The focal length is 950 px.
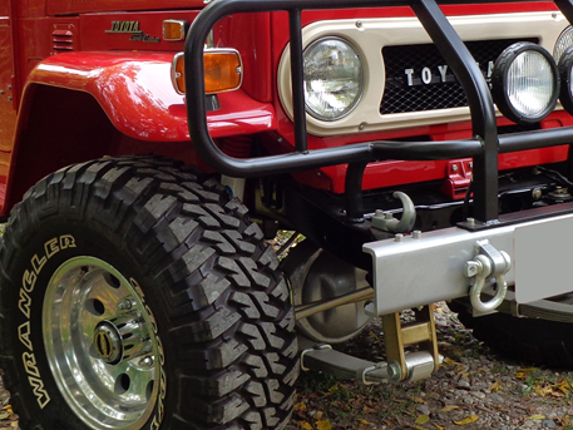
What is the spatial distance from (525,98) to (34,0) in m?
1.74

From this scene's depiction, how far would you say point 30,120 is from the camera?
3.02 metres

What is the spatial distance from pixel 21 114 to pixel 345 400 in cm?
153

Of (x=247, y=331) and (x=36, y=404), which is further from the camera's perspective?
(x=36, y=404)

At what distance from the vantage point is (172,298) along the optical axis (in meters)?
2.36

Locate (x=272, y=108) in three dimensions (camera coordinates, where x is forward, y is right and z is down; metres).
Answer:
(2.47, -0.04, -0.28)

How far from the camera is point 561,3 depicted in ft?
8.47

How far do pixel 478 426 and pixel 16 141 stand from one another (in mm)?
1816

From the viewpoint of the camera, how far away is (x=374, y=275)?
2.22 metres

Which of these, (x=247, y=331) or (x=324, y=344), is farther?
(x=324, y=344)

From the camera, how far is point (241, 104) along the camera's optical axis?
246cm

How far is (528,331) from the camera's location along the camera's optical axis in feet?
12.3

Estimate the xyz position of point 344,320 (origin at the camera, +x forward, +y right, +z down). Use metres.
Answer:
(3.01, 0.18, 0.33)

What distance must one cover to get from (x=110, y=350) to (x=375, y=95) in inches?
40.6

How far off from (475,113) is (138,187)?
879 millimetres

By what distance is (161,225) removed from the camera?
2386mm

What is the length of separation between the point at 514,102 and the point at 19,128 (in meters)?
1.53

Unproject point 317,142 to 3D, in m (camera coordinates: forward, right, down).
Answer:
(2.52, 0.08, -0.19)

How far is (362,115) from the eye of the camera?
251 cm

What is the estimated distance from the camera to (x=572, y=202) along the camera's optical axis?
2741 millimetres
